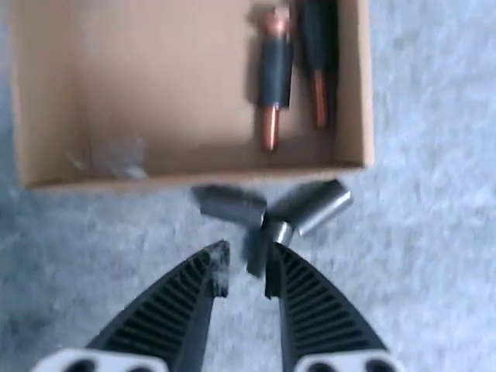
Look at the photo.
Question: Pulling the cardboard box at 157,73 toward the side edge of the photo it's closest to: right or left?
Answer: left

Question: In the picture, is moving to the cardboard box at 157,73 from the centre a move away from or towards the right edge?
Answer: away from

